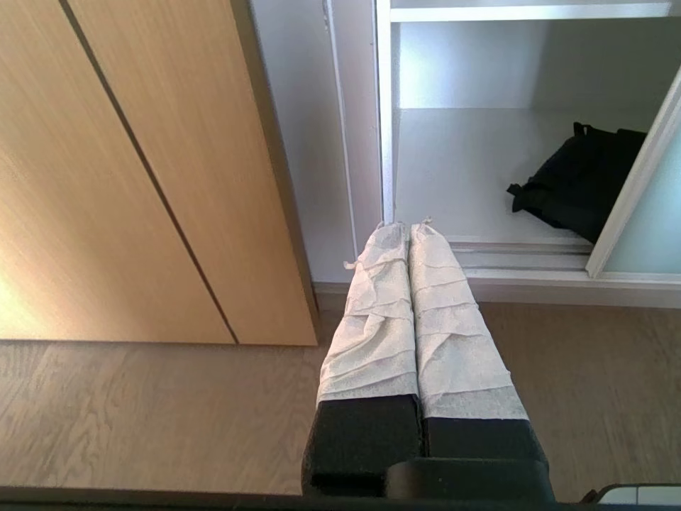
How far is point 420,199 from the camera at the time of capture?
1016mm

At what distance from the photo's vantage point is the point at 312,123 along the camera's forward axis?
25.23 inches

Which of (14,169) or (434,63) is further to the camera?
(434,63)

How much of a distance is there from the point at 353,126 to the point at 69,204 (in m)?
0.40

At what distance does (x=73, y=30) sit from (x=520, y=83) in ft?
3.45

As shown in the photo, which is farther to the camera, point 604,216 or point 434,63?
point 434,63

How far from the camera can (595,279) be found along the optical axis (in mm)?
858

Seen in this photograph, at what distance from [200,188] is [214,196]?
1.9 cm

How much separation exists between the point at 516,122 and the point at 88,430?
3.854 ft

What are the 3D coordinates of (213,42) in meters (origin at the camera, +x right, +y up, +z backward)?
(-0.120, 0.202, -0.444)

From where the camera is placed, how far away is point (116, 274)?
0.74m

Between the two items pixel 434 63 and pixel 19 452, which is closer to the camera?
pixel 19 452

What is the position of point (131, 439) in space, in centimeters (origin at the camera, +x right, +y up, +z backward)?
(-36.2, -32.0, -80.8)

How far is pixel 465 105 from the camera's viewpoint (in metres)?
1.24

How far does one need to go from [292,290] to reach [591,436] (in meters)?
0.55

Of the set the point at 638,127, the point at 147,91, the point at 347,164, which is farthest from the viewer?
the point at 638,127

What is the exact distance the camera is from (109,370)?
90.7 centimetres

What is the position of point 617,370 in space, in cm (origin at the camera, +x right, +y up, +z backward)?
(49.9, -20.6, -80.5)

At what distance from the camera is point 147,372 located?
0.89 m

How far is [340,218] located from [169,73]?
1.227 feet

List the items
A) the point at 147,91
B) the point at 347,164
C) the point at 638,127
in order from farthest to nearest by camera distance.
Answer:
the point at 638,127 → the point at 347,164 → the point at 147,91

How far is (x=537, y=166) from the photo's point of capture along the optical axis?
3.510 ft

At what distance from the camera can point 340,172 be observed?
27.86 inches
